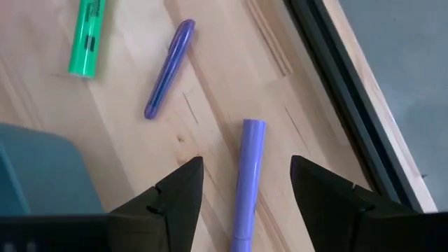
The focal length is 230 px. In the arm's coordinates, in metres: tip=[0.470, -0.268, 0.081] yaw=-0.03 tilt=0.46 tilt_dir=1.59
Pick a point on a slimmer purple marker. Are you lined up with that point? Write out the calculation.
Slimmer purple marker: at (170, 68)
Going straight down, the gripper lands at: (245, 158)
Error right in the picture ≈ -0.060 m
Error up in the picture ≈ 0.071 m
Picture right, in the arm's axes = (cos(yaw), sin(yaw)) = (cos(-0.03), sin(-0.03)) = (1.000, -0.030)
Picture up, in the arm's axes = (-sin(yaw), cos(yaw)) = (0.030, 1.000)
Move = error right × picture right + error up × picture up = -0.060 × (1.000, -0.030) + 0.071 × (0.030, 1.000) = (-0.058, 0.073) m
Target = tip + move = (0.470, -0.268) + (-0.058, 0.073) = (0.412, -0.195) m
Length of the move = √((-0.058)² + 0.073²) = 0.093 m
Lined up (within 0.02 m)? 0.093 ≥ 0.02, so no
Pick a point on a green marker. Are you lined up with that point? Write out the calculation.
Green marker: at (87, 37)
Going straight down, the gripper lands at: (245, 158)
Error right in the picture ≈ -0.124 m
Error up in the picture ≈ 0.094 m
Picture right, in the arm's axes = (cos(yaw), sin(yaw)) = (cos(-0.03), sin(-0.03)) = (1.000, -0.030)
Picture up, in the arm's axes = (-sin(yaw), cos(yaw)) = (0.030, 1.000)
Move = error right × picture right + error up × picture up = -0.124 × (1.000, -0.030) + 0.094 × (0.030, 1.000) = (-0.121, 0.098) m
Target = tip + move = (0.470, -0.268) + (-0.121, 0.098) = (0.349, -0.170) m
Length of the move = √((-0.121)² + 0.098²) = 0.156 m
Lined up (within 0.02 m)? 0.156 ≥ 0.02, so no
